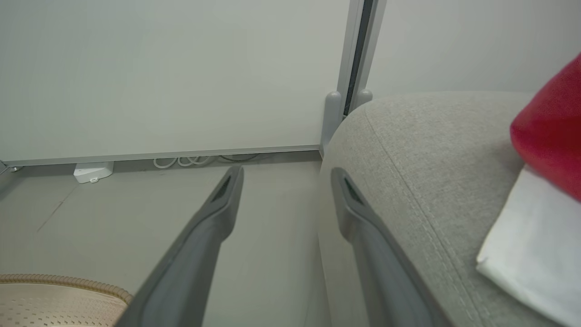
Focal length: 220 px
Is the point at x=465, y=101 farther from the camera than the point at x=129, y=146, or is it the other way around?
=> the point at x=129, y=146
Roughly how much farther back than the point at x=513, y=316 is the point at x=322, y=151? (Unit: cm)
=> 54.7cm
what is distance between the point at x=351, y=308 and the point at x=129, y=146
(Unit: cm)
=> 64.5cm
From this vantage point, how far off is the point at x=271, y=255? (Unit: cm)
=> 47.2cm
Depth-wise, which is further back, the point at x=197, y=290 or the point at x=351, y=308?
=> the point at x=351, y=308
how far the point at x=197, y=290 from the point at x=513, y=316
(Unit: cm)
=> 14.6cm
